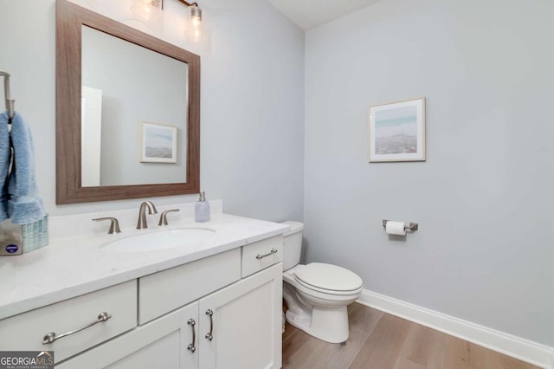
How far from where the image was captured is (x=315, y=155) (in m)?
2.33

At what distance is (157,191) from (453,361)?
78.3 inches

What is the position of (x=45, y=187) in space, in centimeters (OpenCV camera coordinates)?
(-94, 1, 96)

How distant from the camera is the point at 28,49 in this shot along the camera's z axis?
0.92 meters

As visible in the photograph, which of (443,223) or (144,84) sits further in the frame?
(443,223)

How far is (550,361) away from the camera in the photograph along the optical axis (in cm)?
137

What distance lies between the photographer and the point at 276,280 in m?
1.22

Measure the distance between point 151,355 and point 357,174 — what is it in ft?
6.02

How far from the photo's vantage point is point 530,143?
143cm

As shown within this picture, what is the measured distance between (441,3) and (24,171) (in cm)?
248

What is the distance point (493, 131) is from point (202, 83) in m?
1.89

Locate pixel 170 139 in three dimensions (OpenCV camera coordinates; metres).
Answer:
(-0.61, -0.26, 1.37)

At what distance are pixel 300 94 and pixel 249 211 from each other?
129cm

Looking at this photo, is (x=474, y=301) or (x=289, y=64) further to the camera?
(x=289, y=64)

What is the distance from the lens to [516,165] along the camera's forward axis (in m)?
1.47

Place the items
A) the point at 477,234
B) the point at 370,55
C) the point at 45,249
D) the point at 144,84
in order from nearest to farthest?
the point at 45,249, the point at 144,84, the point at 477,234, the point at 370,55

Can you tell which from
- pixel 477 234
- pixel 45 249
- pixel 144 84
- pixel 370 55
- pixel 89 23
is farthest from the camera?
pixel 370 55

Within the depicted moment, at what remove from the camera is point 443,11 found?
1.67 metres

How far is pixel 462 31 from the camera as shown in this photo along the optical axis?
161cm

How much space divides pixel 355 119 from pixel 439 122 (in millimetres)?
619

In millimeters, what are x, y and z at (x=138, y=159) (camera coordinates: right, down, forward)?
(-729, -130, 1251)

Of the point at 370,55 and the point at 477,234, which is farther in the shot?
the point at 370,55

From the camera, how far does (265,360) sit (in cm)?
117
